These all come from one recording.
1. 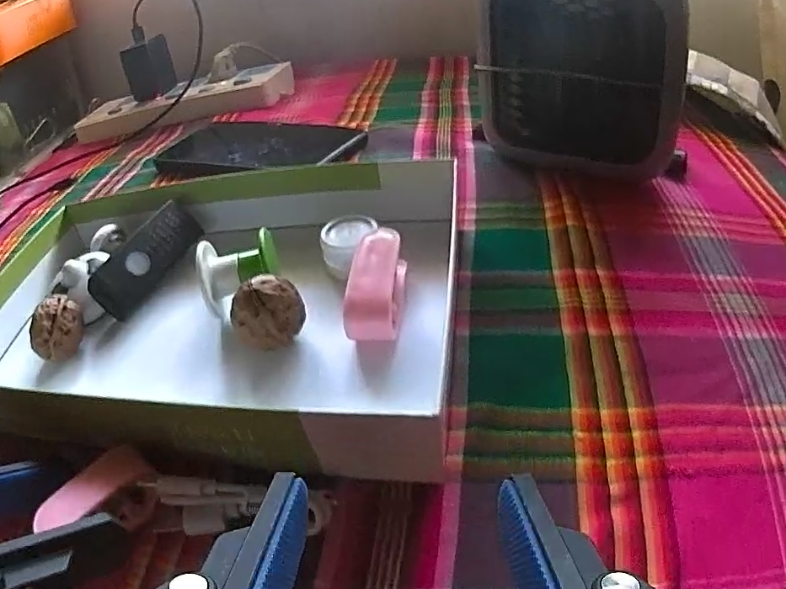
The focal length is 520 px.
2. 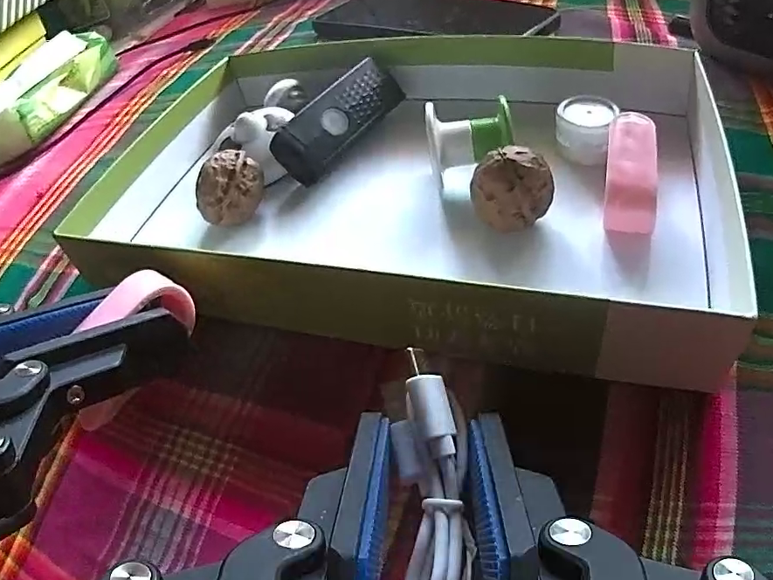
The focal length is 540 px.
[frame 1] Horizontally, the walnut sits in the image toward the left.
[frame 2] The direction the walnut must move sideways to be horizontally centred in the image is left.
